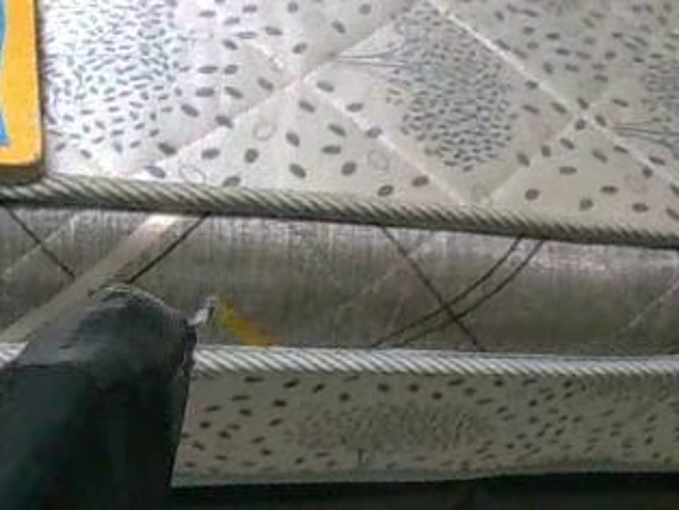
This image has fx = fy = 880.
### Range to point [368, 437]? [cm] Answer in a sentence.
The camera is 45.9cm from point [368, 437].

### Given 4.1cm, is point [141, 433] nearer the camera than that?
No

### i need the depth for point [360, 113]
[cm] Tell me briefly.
Around 39.9cm.

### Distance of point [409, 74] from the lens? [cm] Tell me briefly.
Depth: 42.2cm.

